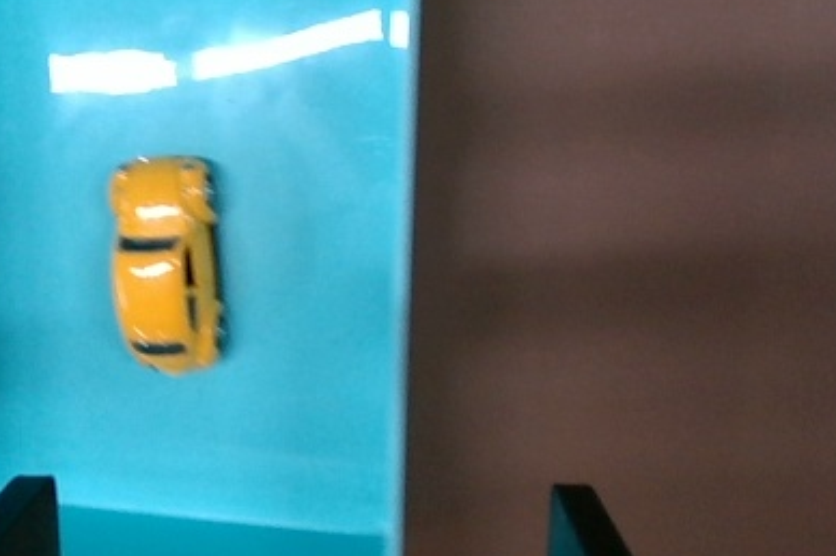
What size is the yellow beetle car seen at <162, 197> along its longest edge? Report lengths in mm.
It measures roughly 101 mm.

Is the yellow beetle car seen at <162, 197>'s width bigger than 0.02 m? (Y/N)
Y

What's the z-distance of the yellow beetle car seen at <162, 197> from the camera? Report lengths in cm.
Approximately 37.7 cm.

